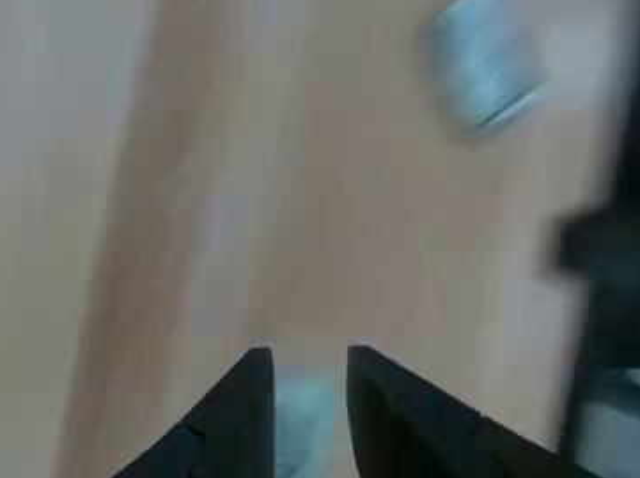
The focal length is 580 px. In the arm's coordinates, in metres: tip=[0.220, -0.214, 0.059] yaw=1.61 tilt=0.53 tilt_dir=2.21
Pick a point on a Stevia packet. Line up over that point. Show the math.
Stevia packet: pixel (300, 427)
Where the gripper would land: (188, 316)
Error right in the image ≈ 0.037 m
Error up in the image ≈ -0.039 m
Image right, in the arm's axes = (cos(yaw), sin(yaw)) = (cos(1.61), sin(1.61)) = (-0.039, 0.999)
Image up, in the arm's axes = (-sin(yaw), cos(yaw)) = (-0.999, -0.039)
Move = error right × image right + error up × image up = 0.037 × (-0.039, 0.999) + (-0.039) × (-0.999, -0.039) = (0.038, 0.038) m
Goal = tip + move = (0.220, -0.214) + (0.038, 0.038) = (0.258, -0.176) m
Length of the move = √(0.038² + 0.038²) = 0.054 m
Already lined up (within 0.02 m)? 0.054 ≥ 0.02, so no
